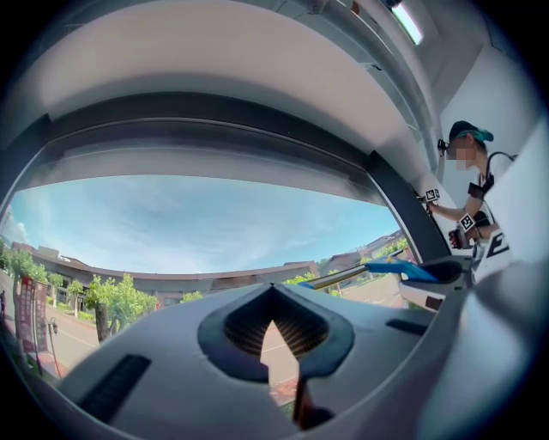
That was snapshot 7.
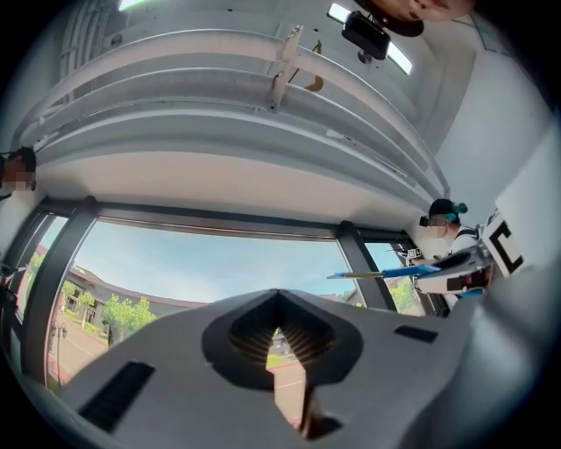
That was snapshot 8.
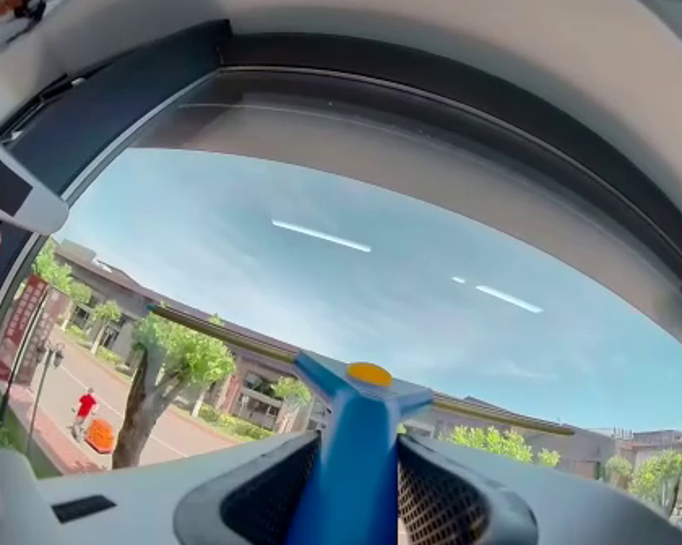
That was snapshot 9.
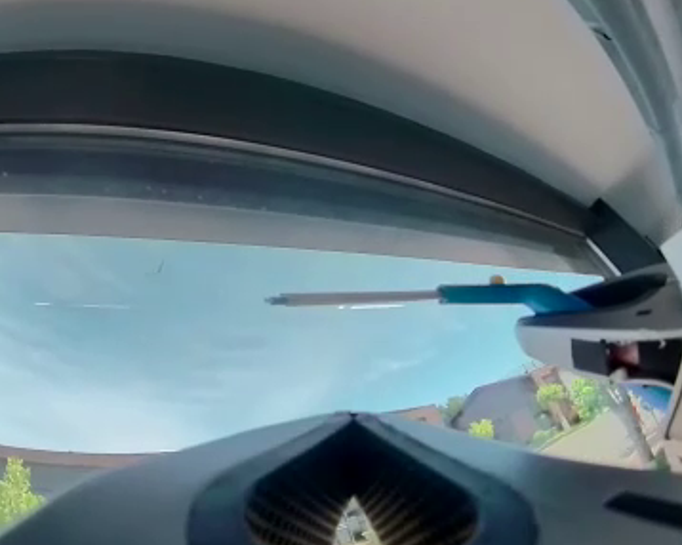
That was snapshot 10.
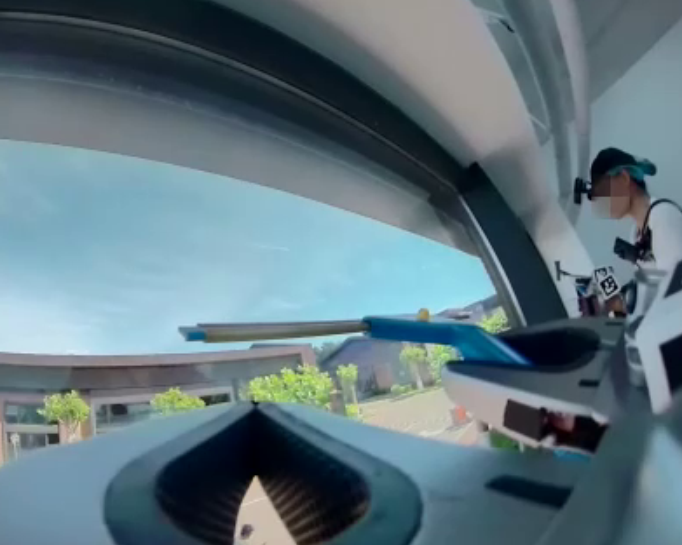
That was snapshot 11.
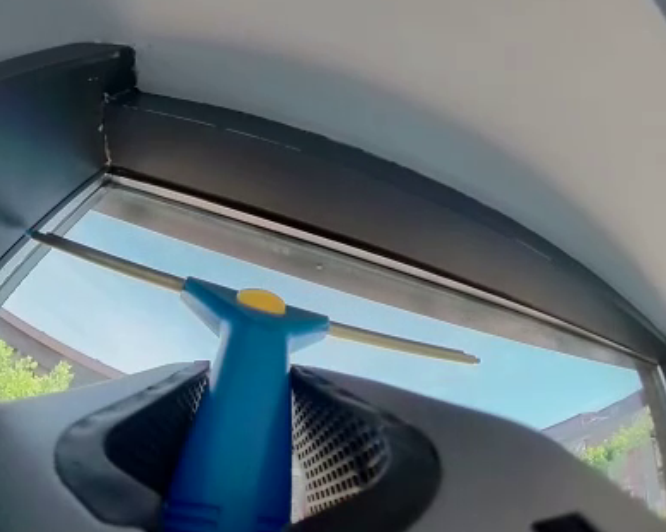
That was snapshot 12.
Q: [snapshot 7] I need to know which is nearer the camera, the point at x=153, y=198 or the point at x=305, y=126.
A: The point at x=153, y=198
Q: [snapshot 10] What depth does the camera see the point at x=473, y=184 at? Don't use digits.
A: Forty-six centimetres
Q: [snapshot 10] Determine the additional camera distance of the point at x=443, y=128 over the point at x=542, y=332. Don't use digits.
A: Twenty-seven centimetres
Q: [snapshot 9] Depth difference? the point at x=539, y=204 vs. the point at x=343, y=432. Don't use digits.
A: Forty-three centimetres
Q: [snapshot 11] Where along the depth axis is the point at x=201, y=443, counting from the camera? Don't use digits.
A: Six centimetres
